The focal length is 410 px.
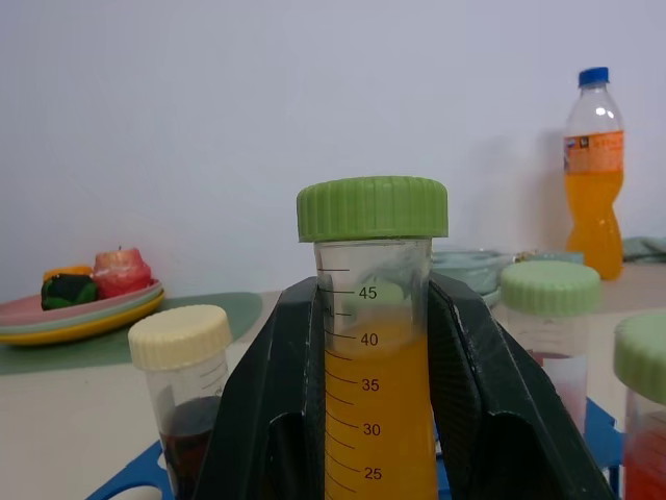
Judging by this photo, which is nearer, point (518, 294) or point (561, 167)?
point (518, 294)

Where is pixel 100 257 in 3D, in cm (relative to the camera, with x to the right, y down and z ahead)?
(-32.3, 0.9, 57.0)

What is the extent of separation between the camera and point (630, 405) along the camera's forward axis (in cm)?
11.5

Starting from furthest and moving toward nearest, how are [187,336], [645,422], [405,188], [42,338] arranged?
[42,338] → [187,336] → [645,422] → [405,188]

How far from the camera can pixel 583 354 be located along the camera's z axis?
0.493 ft

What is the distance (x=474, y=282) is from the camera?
1.408 ft

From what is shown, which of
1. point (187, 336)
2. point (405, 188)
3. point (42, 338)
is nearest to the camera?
point (405, 188)

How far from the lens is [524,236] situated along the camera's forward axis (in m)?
0.58

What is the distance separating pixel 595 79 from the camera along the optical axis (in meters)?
0.47

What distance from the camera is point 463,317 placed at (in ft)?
0.25

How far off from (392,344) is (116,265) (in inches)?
22.11

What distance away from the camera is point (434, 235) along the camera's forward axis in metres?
0.09

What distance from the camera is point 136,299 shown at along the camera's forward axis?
51.5cm

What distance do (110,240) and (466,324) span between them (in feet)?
2.12

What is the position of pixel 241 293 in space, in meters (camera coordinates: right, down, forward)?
(-0.135, 0.062, 0.615)

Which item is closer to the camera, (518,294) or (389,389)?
(389,389)

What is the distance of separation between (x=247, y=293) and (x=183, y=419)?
1.530 ft

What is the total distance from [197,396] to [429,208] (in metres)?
0.12

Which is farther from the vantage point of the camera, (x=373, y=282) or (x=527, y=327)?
(x=527, y=327)

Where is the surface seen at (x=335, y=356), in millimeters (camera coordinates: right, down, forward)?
(1, 24, 93)

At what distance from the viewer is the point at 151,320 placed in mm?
155

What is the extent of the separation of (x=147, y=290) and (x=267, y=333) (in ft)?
1.68

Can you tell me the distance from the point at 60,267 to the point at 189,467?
23.27 inches
